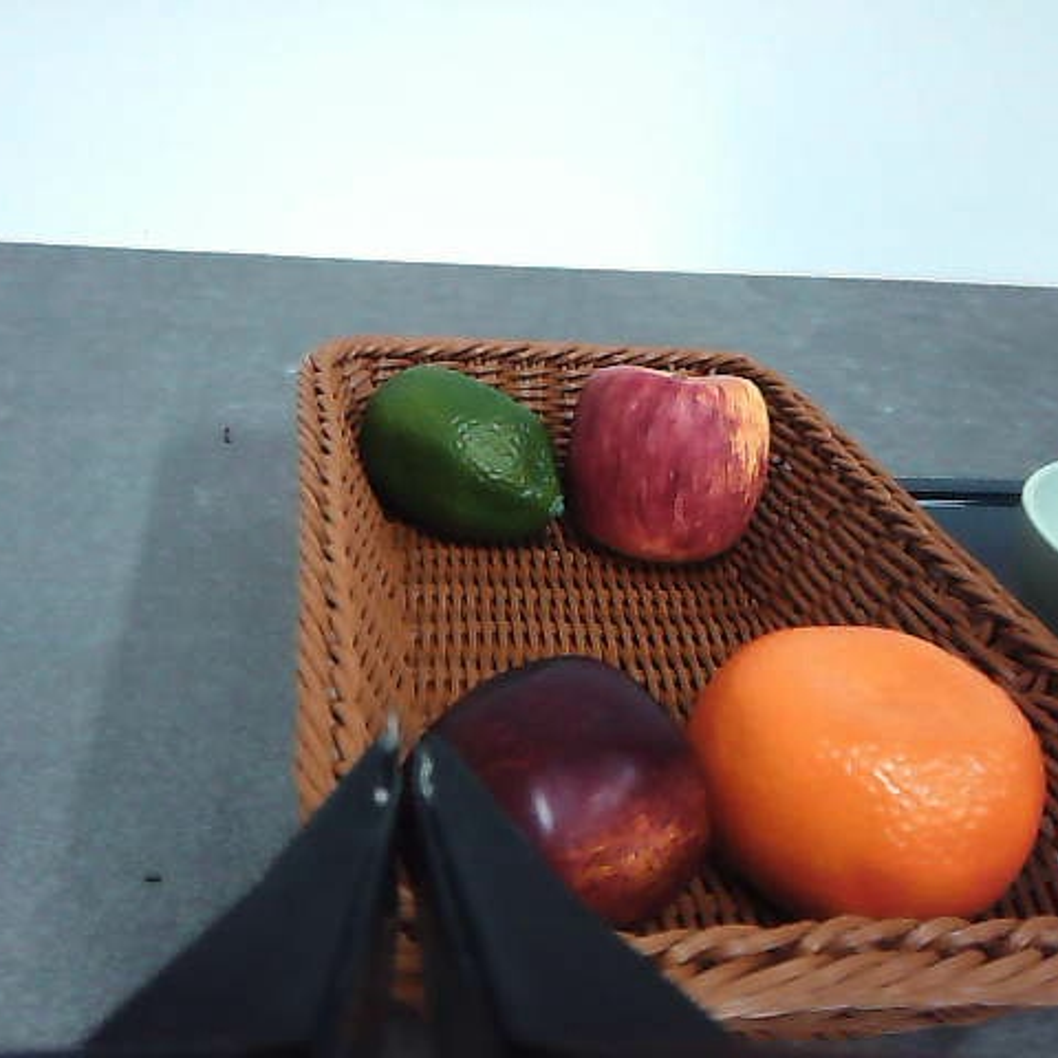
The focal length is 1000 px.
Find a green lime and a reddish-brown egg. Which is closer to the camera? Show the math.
Green lime: at (459, 452), depth: about 35.3 cm
Reddish-brown egg: at (587, 781), depth: about 20.2 cm
Compare the depths: 20.2 < 35.3
Closer: reddish-brown egg
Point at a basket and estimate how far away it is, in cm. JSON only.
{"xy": [347, 574], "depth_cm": 26.3}
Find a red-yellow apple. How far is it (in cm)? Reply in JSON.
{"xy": [668, 461], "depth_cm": 33.8}
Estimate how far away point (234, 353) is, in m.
0.557
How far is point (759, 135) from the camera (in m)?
0.702
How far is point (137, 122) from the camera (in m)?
0.655
